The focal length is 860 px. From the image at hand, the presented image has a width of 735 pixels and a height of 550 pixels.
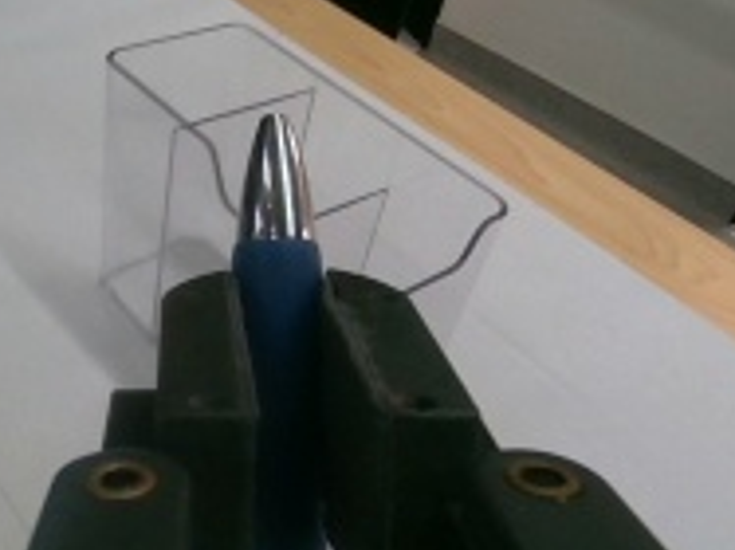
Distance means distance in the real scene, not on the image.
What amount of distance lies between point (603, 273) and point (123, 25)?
30.6 cm

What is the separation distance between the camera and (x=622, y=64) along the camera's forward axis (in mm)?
1795

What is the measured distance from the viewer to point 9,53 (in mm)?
452

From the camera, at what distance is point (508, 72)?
1957 millimetres

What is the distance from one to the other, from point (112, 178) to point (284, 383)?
22.5 cm

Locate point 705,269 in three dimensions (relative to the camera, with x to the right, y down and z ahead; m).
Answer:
(0.170, -0.002, 0.483)

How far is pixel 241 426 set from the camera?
0.075 meters

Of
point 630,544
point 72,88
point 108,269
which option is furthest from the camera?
point 72,88

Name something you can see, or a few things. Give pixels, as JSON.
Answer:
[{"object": "clear plastic divided holder", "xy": [395, 225]}]

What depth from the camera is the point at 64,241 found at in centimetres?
34.9

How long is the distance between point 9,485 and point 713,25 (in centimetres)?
166.2

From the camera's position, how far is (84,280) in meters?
0.334

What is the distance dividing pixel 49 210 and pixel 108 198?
2.74 inches

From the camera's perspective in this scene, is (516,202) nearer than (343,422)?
No

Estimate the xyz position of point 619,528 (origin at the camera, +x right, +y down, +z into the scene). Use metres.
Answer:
(0.018, 0.019, 0.068)

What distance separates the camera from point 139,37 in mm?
497

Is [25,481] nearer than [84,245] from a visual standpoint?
Yes

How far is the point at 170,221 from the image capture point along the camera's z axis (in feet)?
0.913
